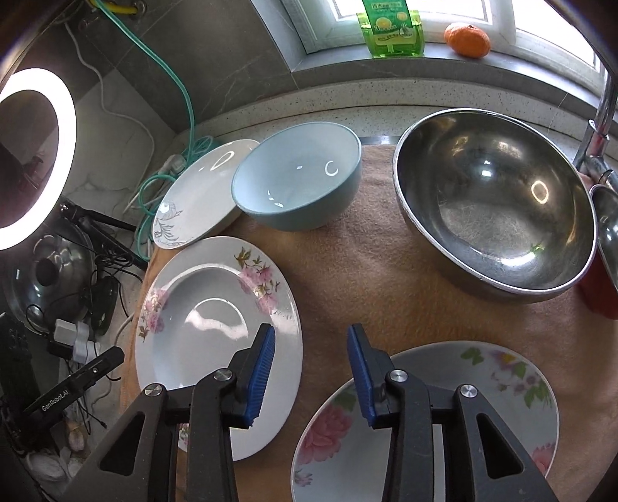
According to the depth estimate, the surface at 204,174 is 31.0 centimetres from the camera.
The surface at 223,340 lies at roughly 19.0 centimetres from the camera.
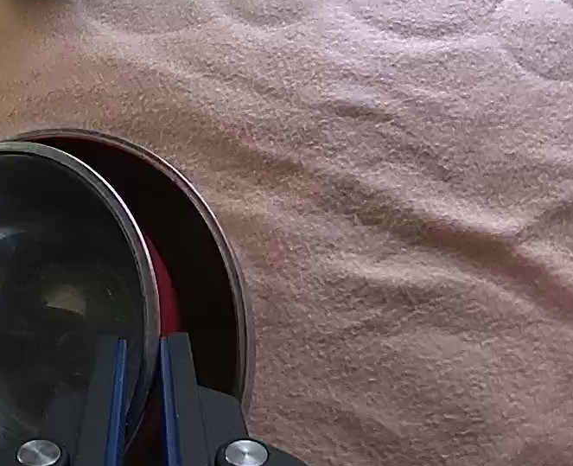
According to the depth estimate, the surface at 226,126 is 22.9 centimetres from the camera.
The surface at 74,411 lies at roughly 8.8 centimetres from the camera.
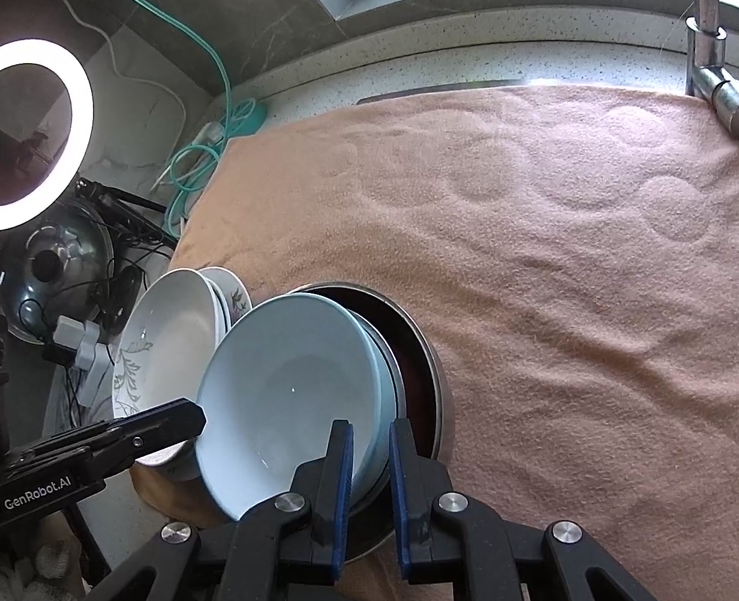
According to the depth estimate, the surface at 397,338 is 16.3 centimetres from the camera.
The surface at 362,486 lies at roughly 11.9 centimetres from the camera.
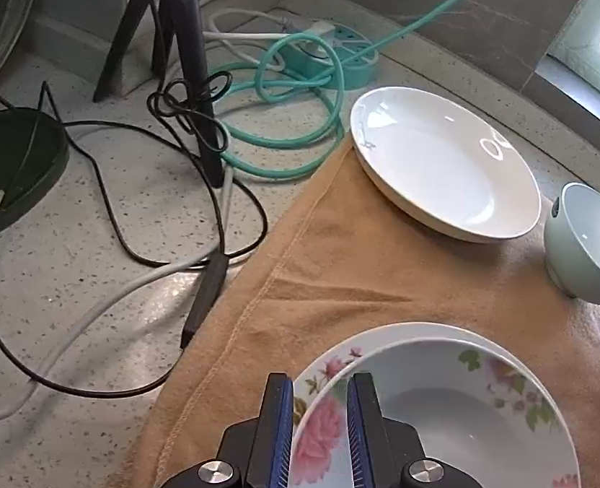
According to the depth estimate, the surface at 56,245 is 28.4 centimetres from the camera.
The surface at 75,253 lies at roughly 28.4 centimetres from the camera.
